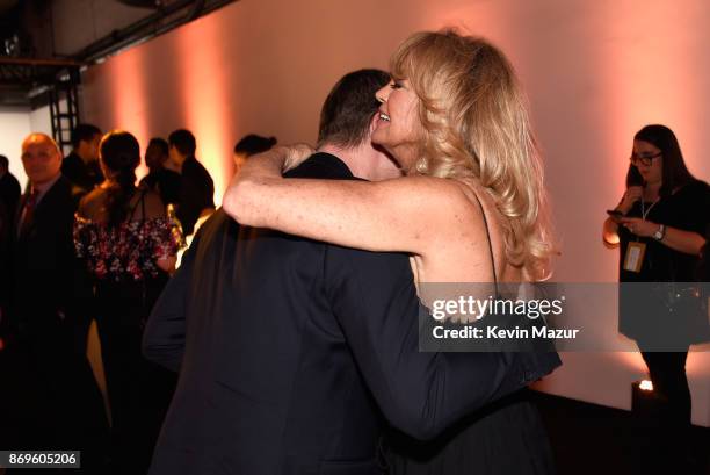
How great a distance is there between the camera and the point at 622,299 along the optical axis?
3402 millimetres

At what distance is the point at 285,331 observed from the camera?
1164mm

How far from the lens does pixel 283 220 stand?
1078 mm

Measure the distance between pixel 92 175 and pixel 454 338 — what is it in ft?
18.0

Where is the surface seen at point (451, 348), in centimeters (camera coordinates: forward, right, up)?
(109, 16, -19)

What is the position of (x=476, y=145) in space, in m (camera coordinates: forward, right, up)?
(1.24, 0.23, 0.17)

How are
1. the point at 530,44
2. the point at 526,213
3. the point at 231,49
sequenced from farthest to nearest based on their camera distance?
the point at 231,49
the point at 530,44
the point at 526,213

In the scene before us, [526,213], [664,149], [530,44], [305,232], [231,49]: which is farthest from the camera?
[231,49]

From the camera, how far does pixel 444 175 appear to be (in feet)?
4.01

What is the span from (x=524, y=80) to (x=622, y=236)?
4.31 feet

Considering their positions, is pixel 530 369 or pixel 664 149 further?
pixel 664 149

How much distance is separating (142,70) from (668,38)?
7267 millimetres

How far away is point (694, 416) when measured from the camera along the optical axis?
354 centimetres

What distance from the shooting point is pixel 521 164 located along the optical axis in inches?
49.9

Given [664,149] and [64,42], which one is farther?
[64,42]

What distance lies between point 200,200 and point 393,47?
6.30ft

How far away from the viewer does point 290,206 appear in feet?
3.54

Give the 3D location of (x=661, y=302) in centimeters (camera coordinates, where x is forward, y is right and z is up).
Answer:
(314, 147, -31)

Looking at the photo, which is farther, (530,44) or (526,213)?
(530,44)

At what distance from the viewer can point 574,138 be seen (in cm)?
397

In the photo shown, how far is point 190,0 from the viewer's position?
8.05 meters

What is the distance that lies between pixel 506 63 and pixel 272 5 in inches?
221

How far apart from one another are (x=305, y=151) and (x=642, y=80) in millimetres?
2733
